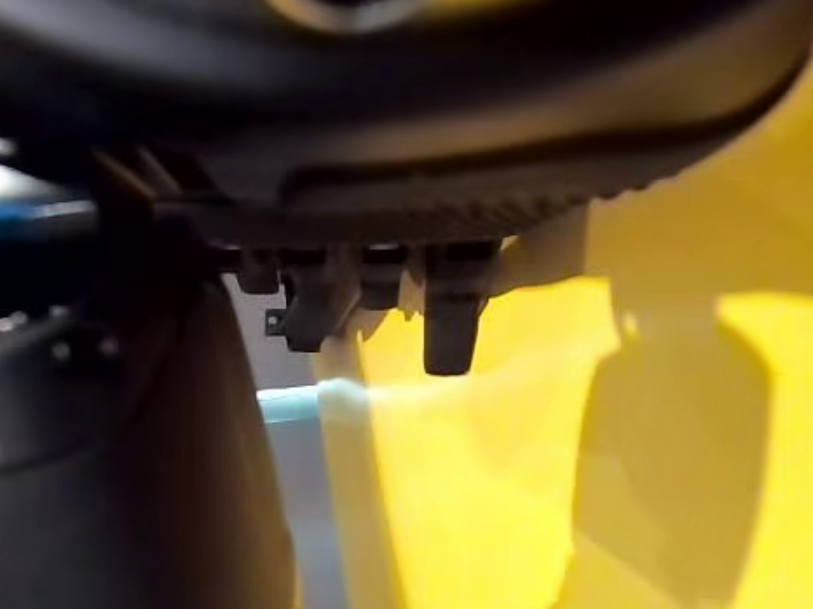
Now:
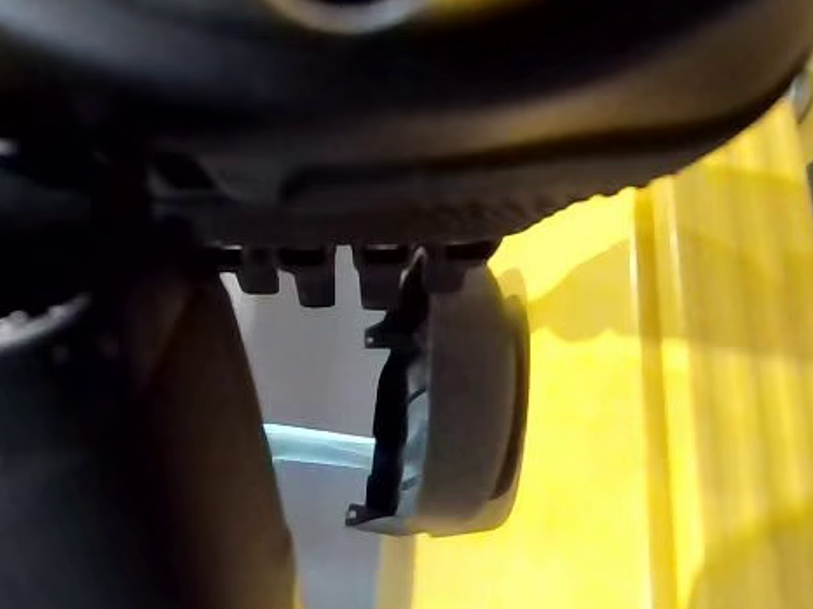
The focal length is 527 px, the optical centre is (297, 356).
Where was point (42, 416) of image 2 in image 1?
on the gripper
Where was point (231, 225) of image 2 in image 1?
on the gripper
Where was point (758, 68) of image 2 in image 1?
on the gripper
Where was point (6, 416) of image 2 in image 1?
on the gripper
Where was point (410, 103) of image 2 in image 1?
on the gripper
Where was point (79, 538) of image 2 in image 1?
on the gripper
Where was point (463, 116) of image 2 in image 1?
on the gripper
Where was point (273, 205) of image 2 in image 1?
on the gripper
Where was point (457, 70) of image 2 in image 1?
on the gripper
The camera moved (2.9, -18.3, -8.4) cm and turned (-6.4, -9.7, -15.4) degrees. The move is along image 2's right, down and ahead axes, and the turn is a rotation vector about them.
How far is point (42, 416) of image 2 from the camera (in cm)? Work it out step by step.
In image 1: it moves with the camera, so can't triangulate
Estimated depth ~ 4.5 cm
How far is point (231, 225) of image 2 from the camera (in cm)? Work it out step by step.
In image 1: it moves with the camera, so can't triangulate
Estimated depth ~ 7.2 cm
